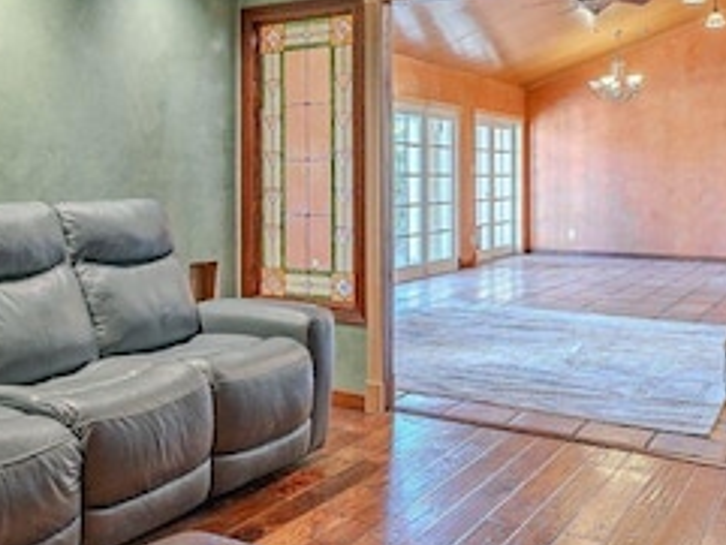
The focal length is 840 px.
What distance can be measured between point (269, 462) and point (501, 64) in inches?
365

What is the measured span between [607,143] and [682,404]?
28.4 feet

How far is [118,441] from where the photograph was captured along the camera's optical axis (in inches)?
97.9

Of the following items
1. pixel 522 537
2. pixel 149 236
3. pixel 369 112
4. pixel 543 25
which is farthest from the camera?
pixel 543 25

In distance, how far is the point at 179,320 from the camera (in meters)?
3.46

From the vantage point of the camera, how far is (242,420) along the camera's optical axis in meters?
3.02

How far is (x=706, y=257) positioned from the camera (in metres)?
12.2

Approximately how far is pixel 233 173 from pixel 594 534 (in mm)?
2556

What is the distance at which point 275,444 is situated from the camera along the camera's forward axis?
3236mm

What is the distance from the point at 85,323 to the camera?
122 inches

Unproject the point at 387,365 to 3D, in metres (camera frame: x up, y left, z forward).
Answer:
(-0.45, -0.09, 4.40)

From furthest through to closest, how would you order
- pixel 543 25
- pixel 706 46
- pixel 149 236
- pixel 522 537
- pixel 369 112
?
1. pixel 706 46
2. pixel 543 25
3. pixel 369 112
4. pixel 149 236
5. pixel 522 537

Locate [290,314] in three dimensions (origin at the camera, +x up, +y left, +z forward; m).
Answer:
(-0.16, 0.32, 3.51)

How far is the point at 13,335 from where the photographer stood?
2.80 m

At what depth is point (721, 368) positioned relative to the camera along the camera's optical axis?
18.3 ft

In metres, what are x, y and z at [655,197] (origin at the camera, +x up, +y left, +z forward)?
(1.15, -4.06, 12.45)

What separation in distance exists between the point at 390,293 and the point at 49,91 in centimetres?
198

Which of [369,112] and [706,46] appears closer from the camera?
[369,112]

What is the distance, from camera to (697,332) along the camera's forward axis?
686cm

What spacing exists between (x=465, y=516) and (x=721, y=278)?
812cm

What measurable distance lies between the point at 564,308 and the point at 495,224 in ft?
16.0

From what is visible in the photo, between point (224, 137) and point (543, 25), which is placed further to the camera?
point (543, 25)
